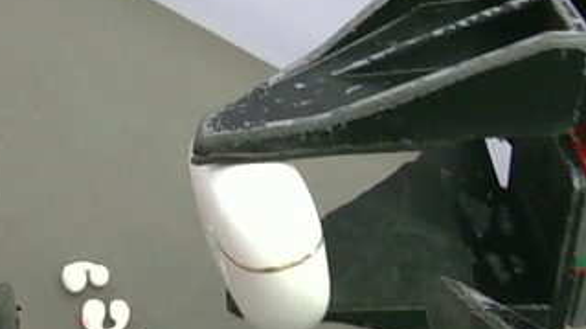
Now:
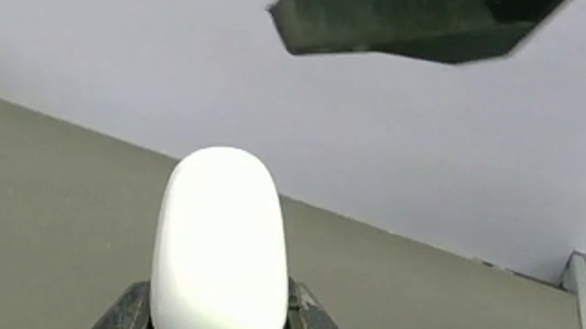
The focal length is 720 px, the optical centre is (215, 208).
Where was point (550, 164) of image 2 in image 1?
out of view
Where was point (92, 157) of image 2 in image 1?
[195, 57]
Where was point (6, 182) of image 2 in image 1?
[100, 73]
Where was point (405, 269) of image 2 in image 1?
hidden
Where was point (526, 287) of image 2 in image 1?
out of view
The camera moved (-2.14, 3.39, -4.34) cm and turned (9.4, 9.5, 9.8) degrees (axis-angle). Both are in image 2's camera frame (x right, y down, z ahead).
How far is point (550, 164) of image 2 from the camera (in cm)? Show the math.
Same point in image 1: out of view, so can't triangulate
Depth by eye ≈ 67.0 cm
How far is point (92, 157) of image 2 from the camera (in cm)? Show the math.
Same point in image 1: (195, 57)
Lens distortion: small
Corrected for the turn = (195, 57) rotated by (-9.4, -9.5, -9.8) degrees = (60, 191)
Parallax in y = 191 − 157 = 34 px
Pixels from centre = 191 − 208 = -17 px
Depth = (focal length × move down − pixels from centre × move ahead) / parallax = (720 × 3.39 − (-17) × (-4.34)) / 34 = (2440.8 − 73.78) / 34 = 2367.02 / 34 = 69.6 cm
